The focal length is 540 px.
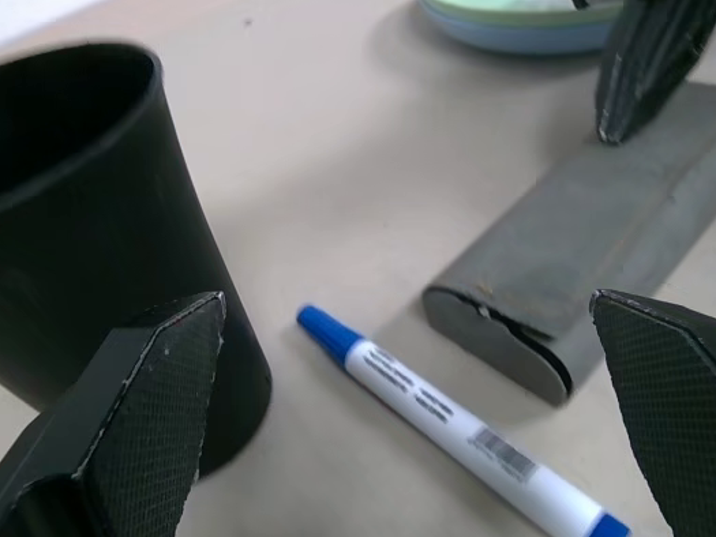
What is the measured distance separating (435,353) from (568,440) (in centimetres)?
5.4

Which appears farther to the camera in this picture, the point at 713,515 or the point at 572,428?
the point at 572,428

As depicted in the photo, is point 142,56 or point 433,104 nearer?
point 142,56

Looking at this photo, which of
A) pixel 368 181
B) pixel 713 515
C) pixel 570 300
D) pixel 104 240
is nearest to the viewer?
pixel 713 515

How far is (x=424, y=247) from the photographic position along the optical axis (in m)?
0.23

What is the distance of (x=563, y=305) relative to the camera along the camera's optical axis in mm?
163

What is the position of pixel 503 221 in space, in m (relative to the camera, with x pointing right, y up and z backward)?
(0.053, 0.017, -0.196)

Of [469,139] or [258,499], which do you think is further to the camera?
[469,139]

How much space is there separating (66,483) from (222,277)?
102mm

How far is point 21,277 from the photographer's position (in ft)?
0.33

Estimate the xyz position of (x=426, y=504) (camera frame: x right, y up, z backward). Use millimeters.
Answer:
(20, -70, -158)

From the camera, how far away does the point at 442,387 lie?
0.613ft

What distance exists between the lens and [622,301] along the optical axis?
0.306 feet

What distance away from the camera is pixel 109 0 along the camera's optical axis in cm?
57.9

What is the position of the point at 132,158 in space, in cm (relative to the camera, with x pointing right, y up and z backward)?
(-4.4, 2.2, -10.6)

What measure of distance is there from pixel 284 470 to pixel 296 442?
0.01 meters

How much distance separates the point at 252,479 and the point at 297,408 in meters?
0.03

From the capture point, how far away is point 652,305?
3.44 inches

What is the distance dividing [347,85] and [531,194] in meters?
0.18

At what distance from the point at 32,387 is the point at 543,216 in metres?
0.17

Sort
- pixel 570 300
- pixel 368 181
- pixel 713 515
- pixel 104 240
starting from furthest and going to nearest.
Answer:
pixel 368 181
pixel 570 300
pixel 104 240
pixel 713 515

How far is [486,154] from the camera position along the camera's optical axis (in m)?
0.27

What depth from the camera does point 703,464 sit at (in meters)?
0.07
